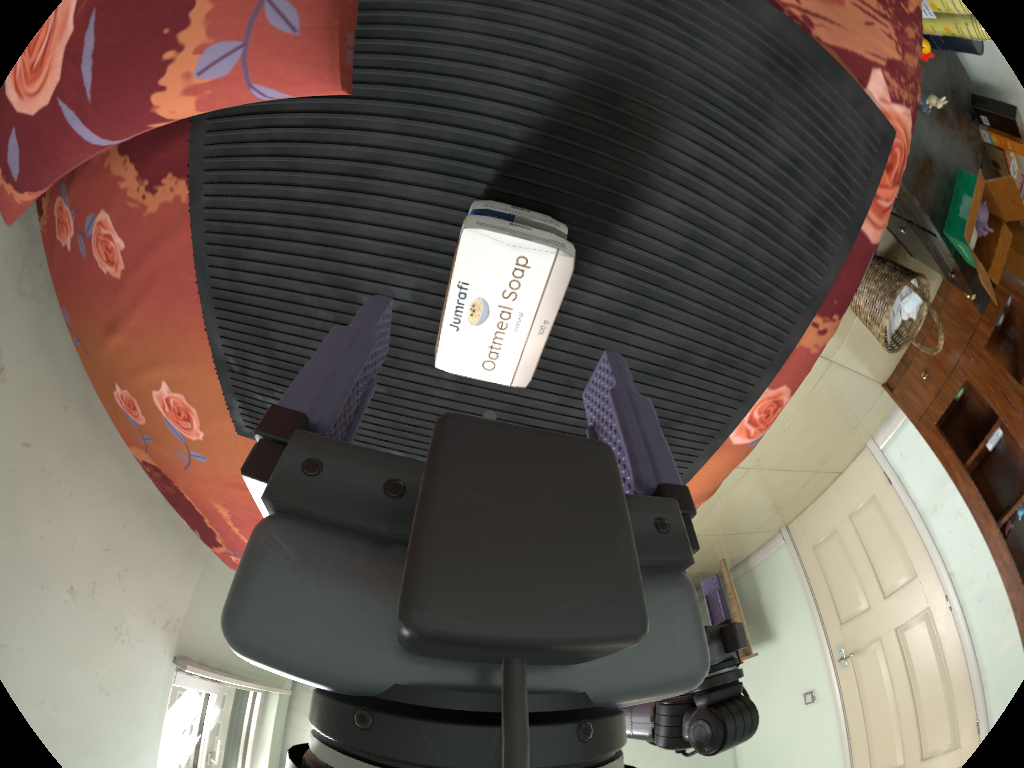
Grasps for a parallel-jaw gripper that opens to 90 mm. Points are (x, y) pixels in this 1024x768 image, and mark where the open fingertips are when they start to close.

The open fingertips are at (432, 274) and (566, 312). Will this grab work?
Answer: Yes

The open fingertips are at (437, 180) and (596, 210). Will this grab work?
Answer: No

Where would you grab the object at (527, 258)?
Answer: [[435, 278], [564, 311]]

